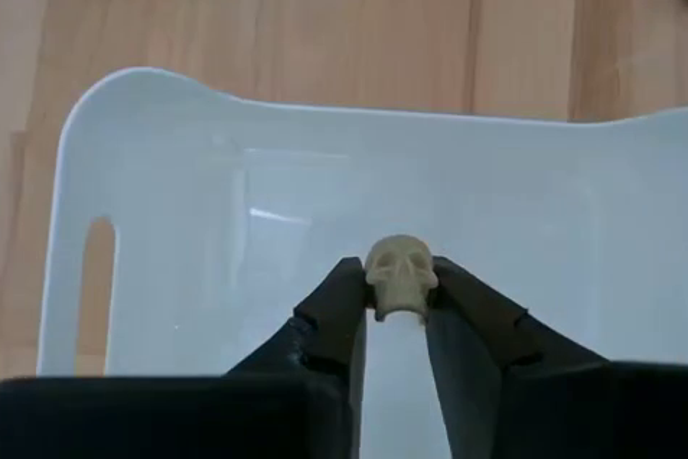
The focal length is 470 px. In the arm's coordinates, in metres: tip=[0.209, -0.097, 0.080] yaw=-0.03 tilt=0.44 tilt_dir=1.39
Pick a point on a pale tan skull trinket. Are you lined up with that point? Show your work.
Pale tan skull trinket: at (397, 272)
Going straight down, the gripper lands at: (383, 285)
Offset right in the picture ≈ 0.001 m
Offset up in the picture ≈ 0.004 m
Picture right, in the arm's axes = (cos(yaw), sin(yaw)) = (cos(-0.03), sin(-0.03)) = (1.000, -0.030)
Picture up, in the arm's axes = (-sin(yaw), cos(yaw)) = (0.030, 1.000)
Move = offset right × picture right + offset up × picture up = 0.001 × (1.000, -0.030) + 0.004 × (0.030, 1.000) = (0.001, 0.004) m
Target = tip + move = (0.209, -0.097) + (0.001, 0.004) = (0.210, -0.093) m
Length of the move = √(0.001² + 0.004²) = 0.004 m
Lined up (within 0.02 m)? 0.004 < 0.02, so yes
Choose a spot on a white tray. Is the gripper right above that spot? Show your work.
White tray: at (186, 228)
Going straight down, the gripper lands at: (383, 285)
Offset right in the picture ≈ -0.070 m
Offset up in the picture ≈ 0.016 m
Picture right, in the arm's axes = (cos(yaw), sin(yaw)) = (cos(-0.03), sin(-0.03)) = (1.000, -0.030)
Picture up, in the arm's axes = (-sin(yaw), cos(yaw)) = (0.030, 1.000)
Move = offset right × picture right + offset up × picture up = -0.070 × (1.000, -0.030) + 0.016 × (0.030, 1.000) = (-0.070, 0.018) m
Target = tip + move = (0.209, -0.097) + (-0.070, 0.018) = (0.139, -0.079) m
Length of the move = √((-0.070)² + 0.018²) = 0.072 m
Lined up (within 0.02 m)? 0.072 ≥ 0.02, so no
